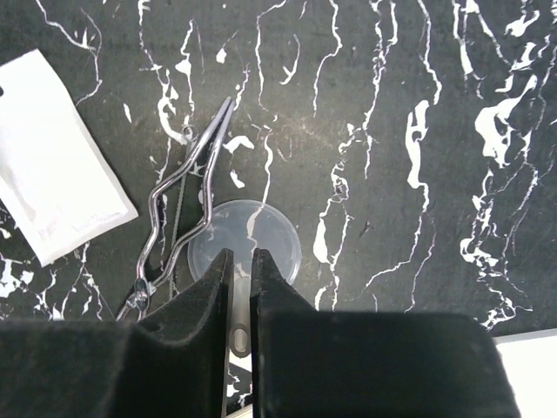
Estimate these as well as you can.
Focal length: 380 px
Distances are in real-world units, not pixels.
point [204, 164] to point [403, 27] dist:
139 millimeters
point [403, 27] depth (from camera):
221 millimeters
farther of point [372, 309] and point [204, 164]:
Point [372, 309]
point [76, 98] depth estimate:
195 millimeters
point [439, 290] distance from point [8, 76]:
279 millimeters
closest to lens, point [439, 290] or point [8, 76]:
Point [8, 76]
depth reading for point [203, 55]:
204 millimeters
